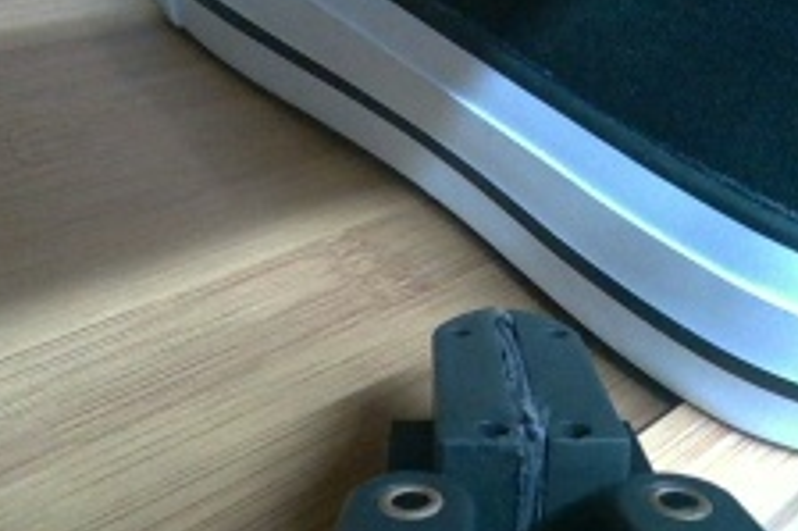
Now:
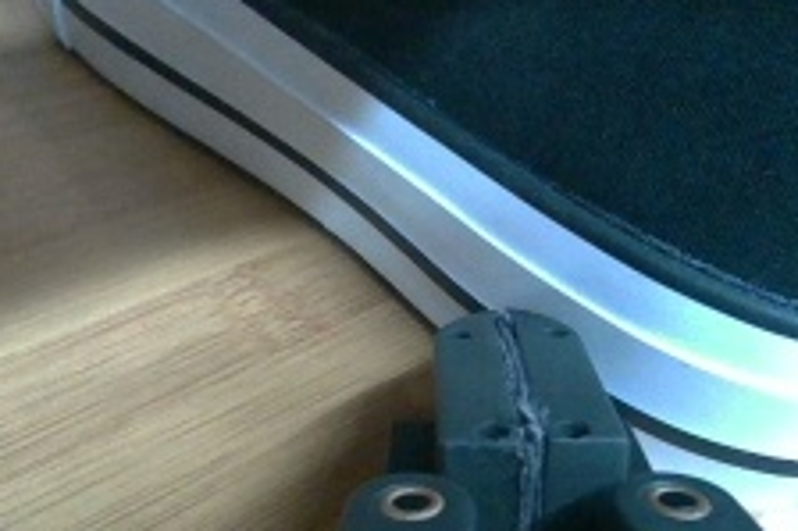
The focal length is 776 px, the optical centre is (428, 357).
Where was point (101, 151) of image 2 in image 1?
[215, 122]
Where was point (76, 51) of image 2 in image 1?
[186, 29]
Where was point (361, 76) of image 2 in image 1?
[478, 48]
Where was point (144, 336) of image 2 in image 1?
[269, 289]
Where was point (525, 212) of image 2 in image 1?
[636, 173]
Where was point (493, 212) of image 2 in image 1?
[604, 173]
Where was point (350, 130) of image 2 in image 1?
[464, 97]
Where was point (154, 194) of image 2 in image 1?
[267, 161]
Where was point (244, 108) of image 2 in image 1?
[356, 81]
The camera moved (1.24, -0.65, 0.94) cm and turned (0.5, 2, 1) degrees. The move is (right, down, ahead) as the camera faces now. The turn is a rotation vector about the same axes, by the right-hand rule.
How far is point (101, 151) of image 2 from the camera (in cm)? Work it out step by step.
In image 1: (215, 122)
Lens distortion: small
With the camera's turn undone = (215, 122) rotated by (-0.5, -2, -1) degrees = (182, 131)
Shift in x = 182 − 101 = 81 px
Pixels from centre = 182 − 428 = -246 px
Depth = (focal length × move right − pixels from centre × move ahead) ÷ shift = (776 × 1.24 − (-246) × 0.94) ÷ 81 = (962.24 − (-231.24)) ÷ 81 = 1193.48 ÷ 81 = 14.7 cm
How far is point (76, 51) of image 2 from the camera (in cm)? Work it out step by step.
In image 1: (186, 29)
Lens distortion: small
With the camera's turn undone = (186, 29) rotated by (-0.5, -2, -1) degrees = (151, 38)
Shift in x = 151 − 76 = 75 px
Pixels from centre = 151 − 428 = -277 px
Depth = (focal length × move right − pixels from centre × move ahead) ÷ shift = (776 × 1.24 − (-277) × 0.94) ÷ 75 = (962.24 − (-260.38)) ÷ 75 = 1222.62 ÷ 75 = 16.3 cm
